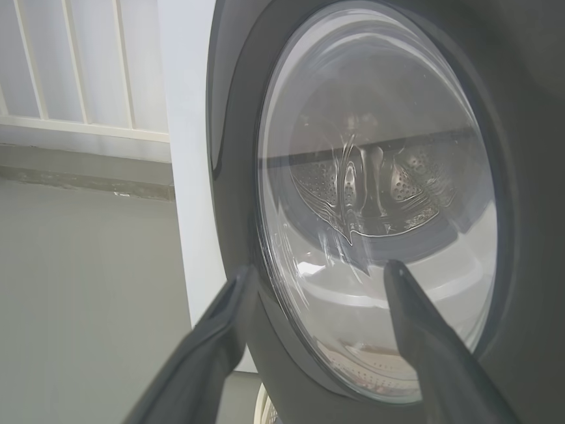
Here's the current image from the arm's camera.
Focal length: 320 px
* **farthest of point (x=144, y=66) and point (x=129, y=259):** point (x=144, y=66)
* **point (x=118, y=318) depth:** 79 centimetres
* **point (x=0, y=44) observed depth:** 118 centimetres
